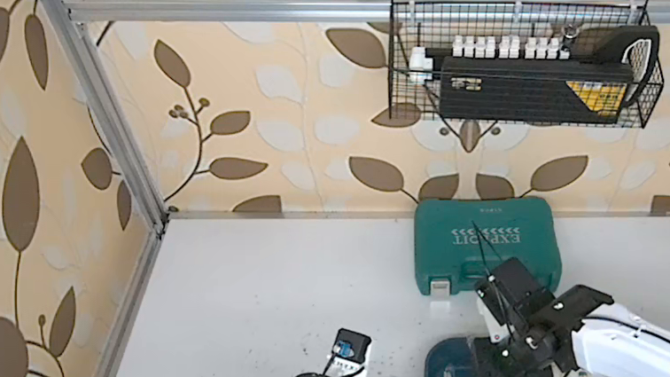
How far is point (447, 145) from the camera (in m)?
1.132
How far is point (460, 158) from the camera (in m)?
1.159
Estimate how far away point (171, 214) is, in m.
1.268
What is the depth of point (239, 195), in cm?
123.9
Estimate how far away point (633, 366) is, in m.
0.598
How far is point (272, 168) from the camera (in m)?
1.177
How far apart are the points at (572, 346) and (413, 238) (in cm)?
55.3
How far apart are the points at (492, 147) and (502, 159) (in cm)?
3.2
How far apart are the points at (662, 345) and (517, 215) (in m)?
0.626
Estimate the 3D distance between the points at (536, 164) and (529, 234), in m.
0.132
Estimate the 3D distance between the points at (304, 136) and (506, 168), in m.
0.363
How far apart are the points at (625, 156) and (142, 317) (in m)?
0.880
